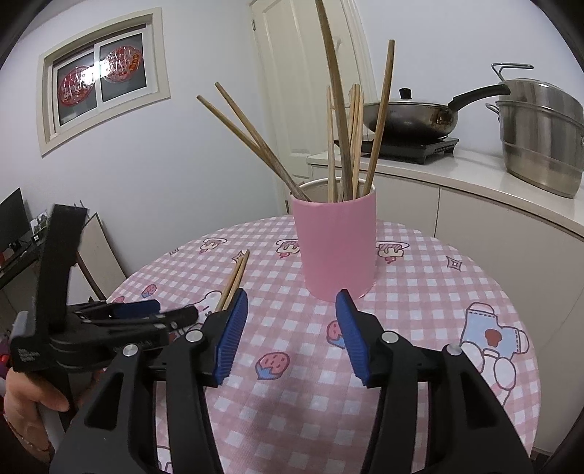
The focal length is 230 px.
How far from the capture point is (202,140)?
4.440 feet

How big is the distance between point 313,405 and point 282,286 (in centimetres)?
14.5

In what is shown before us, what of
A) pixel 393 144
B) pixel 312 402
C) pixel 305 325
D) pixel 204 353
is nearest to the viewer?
pixel 204 353

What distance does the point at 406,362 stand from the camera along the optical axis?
0.197ft

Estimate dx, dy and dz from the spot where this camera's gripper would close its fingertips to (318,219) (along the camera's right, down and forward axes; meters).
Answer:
(0.021, -0.052, 0.051)

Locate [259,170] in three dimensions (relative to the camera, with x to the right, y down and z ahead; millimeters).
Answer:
(-238, -518, 1655)

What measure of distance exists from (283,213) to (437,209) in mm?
1534

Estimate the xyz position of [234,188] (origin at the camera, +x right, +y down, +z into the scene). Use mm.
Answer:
(-408, -367, 1597)

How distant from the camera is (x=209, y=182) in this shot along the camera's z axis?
1478 millimetres

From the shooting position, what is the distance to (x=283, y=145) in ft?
4.93

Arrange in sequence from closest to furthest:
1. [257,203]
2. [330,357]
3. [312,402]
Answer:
1. [312,402]
2. [330,357]
3. [257,203]

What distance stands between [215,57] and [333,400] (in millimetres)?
1822

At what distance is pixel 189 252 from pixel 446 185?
477mm

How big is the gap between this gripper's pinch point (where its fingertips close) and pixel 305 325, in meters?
0.09

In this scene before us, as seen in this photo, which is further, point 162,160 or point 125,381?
point 162,160

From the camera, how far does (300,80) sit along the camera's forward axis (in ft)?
3.60

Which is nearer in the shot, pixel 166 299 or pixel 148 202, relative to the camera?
pixel 166 299

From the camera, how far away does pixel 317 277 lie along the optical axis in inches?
8.49

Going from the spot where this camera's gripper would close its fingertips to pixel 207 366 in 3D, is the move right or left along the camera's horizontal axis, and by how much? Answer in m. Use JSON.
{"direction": "left", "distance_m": 0.030}

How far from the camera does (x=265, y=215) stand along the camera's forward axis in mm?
1814

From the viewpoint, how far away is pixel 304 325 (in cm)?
20.2

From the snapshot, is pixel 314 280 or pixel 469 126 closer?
pixel 314 280

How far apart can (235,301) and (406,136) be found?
1.935ft

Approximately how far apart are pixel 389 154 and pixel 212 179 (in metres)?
1.30

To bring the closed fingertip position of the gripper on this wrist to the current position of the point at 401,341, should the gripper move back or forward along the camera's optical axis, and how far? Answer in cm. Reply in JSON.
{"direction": "back", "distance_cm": 5.7}

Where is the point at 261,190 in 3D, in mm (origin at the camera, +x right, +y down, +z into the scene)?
(-223, -372, 1723)

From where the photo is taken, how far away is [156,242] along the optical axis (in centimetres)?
138.3
